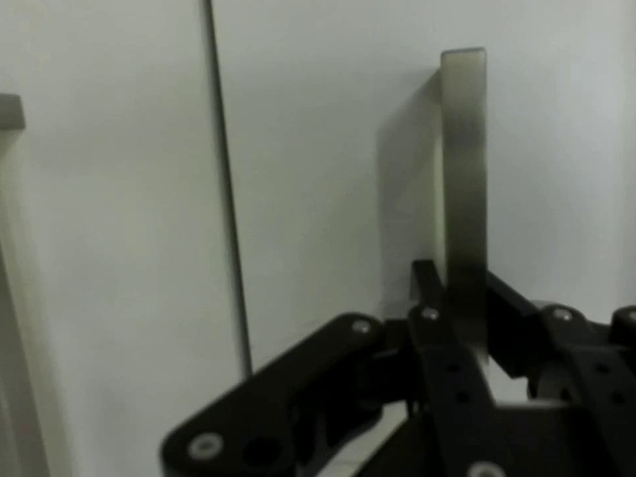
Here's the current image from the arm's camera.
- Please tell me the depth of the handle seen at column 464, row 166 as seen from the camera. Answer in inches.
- about 5.3 inches
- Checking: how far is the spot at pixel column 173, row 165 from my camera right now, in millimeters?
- about 194 millimeters
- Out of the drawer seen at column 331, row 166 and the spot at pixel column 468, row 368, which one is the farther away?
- the drawer seen at column 331, row 166
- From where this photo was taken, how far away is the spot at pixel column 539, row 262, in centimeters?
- about 16.8 centimeters
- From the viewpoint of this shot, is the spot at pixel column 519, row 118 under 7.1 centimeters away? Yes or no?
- no
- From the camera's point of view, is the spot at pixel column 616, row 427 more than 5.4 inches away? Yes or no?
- no
